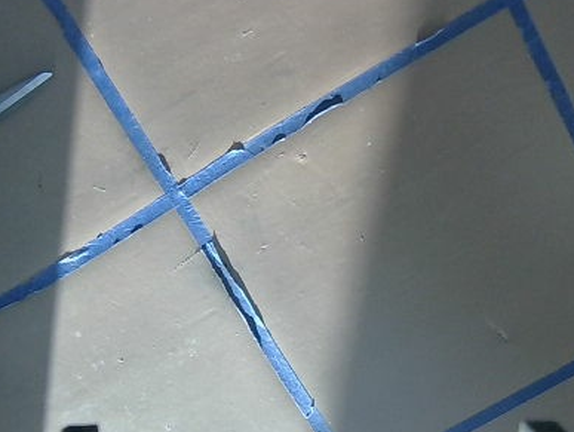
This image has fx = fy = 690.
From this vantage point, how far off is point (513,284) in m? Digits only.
0.456
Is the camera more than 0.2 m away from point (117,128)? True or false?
True
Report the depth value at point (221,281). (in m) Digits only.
0.446
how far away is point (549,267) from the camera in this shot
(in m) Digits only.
0.456
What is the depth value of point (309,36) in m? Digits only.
0.428
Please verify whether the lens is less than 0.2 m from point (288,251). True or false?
False
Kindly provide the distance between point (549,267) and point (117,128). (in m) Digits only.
0.290
